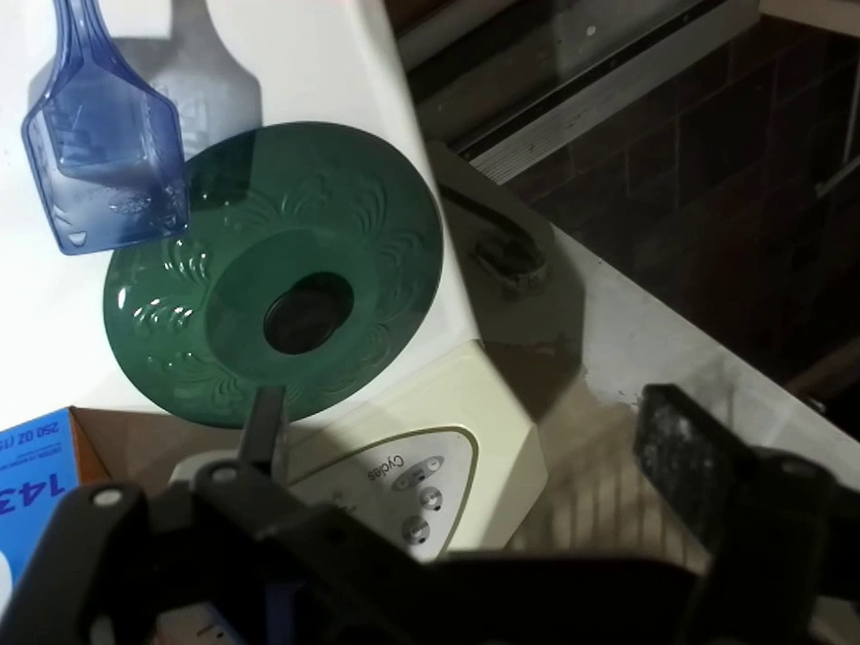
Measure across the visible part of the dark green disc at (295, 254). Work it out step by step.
True size ≈ 24.3 cm
Opposite edges: (168, 410), (387, 143)
Size in the image = √((387 − 168)² + (410 − 143)²) = 345 px
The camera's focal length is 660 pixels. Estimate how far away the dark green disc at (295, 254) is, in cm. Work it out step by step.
Depth = focal length × true size / size in the image = 660 × 24.3 / 345 = 46.5 cm
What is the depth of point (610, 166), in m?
1.651
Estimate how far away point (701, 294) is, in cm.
214.6
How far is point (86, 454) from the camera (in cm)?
43.9
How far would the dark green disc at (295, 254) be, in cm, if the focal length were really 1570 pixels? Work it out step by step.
Depth = focal length × true size / size in the image = 1570 × 24.3 / 345 = 110.6 cm
